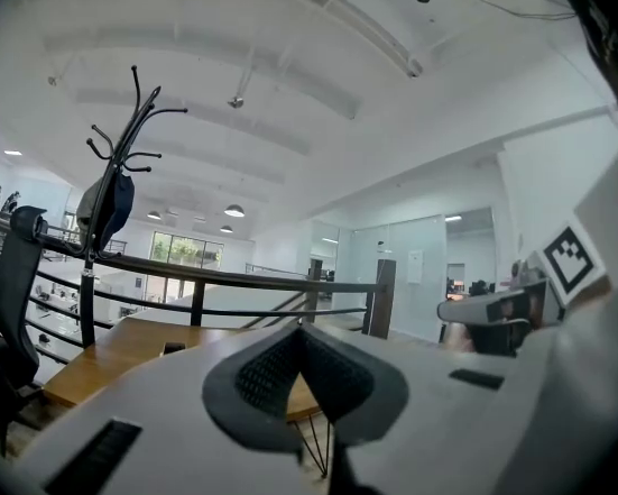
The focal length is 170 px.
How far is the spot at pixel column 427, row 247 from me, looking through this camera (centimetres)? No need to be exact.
296 cm.
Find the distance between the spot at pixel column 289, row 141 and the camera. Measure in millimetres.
3283 mm.
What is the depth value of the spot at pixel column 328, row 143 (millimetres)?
3006 mm.
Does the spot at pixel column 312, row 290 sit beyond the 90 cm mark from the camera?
Yes.
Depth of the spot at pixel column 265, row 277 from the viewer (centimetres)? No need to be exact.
101 cm.
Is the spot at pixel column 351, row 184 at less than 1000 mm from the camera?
No.
